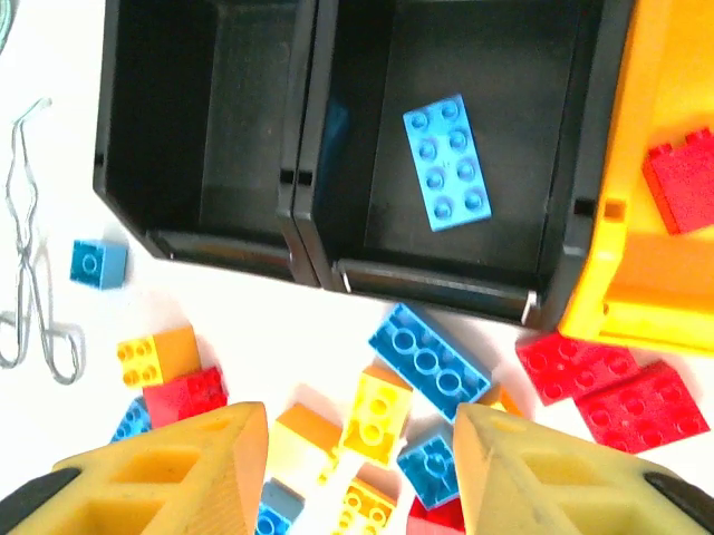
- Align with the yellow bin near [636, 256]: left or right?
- Right.
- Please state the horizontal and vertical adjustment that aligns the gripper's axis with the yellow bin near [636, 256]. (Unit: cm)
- 13.9 cm to the right and 2.1 cm down.
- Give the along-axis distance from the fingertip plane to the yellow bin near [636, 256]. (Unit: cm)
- Approximately 13.0 cm.
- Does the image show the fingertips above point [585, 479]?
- Yes.
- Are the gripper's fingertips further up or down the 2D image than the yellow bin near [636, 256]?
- Down.
